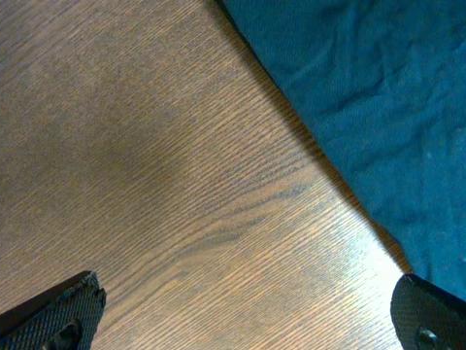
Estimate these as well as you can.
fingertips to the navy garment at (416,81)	161 mm
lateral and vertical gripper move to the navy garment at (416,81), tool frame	right 100 mm and up 44 mm
